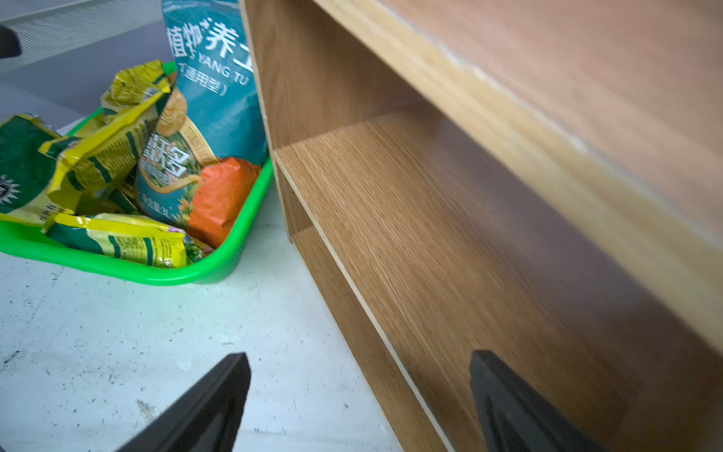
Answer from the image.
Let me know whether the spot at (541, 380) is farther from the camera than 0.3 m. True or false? False.
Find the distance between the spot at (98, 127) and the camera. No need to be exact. I'd estimate 0.34 m.
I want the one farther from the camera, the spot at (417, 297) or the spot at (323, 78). The farther one is the spot at (323, 78).
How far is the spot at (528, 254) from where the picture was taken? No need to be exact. The spot at (528, 254) sits about 0.22 m away.
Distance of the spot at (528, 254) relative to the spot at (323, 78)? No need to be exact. 0.23 m or so.
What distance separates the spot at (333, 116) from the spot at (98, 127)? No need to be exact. Just about 0.33 m.
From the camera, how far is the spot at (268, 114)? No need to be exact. That's 0.22 m.
